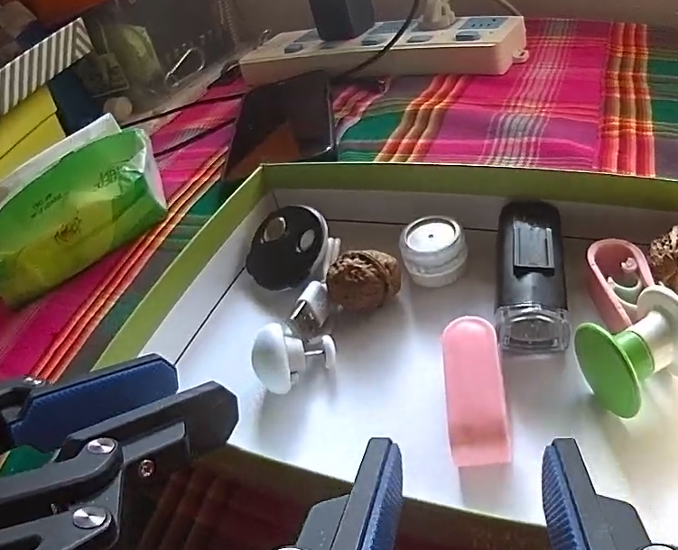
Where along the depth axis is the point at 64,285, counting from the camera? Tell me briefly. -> The point at 64,285 lies at roughly 0.339 m from the camera.
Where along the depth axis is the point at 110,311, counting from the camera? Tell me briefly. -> The point at 110,311 lies at roughly 0.298 m from the camera.
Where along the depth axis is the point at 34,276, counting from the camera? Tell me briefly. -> The point at 34,276 lies at roughly 0.326 m from the camera.
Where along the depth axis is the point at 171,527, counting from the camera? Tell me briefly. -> The point at 171,527 lies at roughly 0.184 m from the camera.
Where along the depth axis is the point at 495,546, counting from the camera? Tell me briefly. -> The point at 495,546 lies at roughly 0.130 m from the camera.
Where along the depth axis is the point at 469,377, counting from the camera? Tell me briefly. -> The point at 469,377 lies at roughly 0.163 m from the camera.
